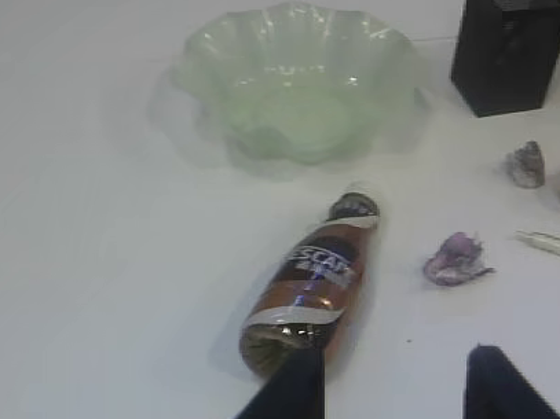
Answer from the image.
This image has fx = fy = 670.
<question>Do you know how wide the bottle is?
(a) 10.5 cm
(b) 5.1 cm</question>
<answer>b</answer>
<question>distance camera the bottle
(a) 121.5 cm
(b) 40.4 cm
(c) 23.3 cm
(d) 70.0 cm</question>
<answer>b</answer>
